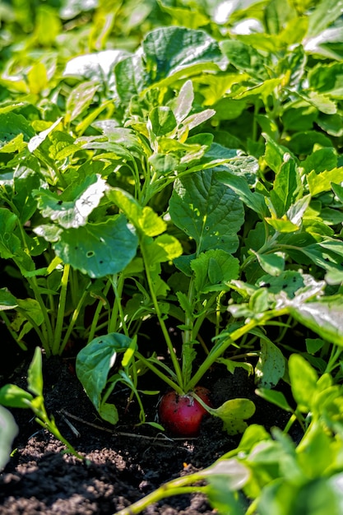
Q: wondering how long the green stem at (162, 321) is
Answer in a sentence.
A: From one end to the other, the green stem at (162, 321) is roughly 9 cm.
Q: Determine whether the red radish is narrower than 7.1 cm. (Y/N)
A: Y
Q: what depth is the green stem at (162, 321) at
Answer in a sentence.
A: The green stem at (162, 321) lies at roughly 49 cm from the camera.
Q: Taking depth into account, what's the distance between the red radish at (183, 411) and the green leaf at (100, 368)? Answer in a sentence.
A: The segment joining the red radish at (183, 411) and the green leaf at (100, 368) has a length of 7 cm.
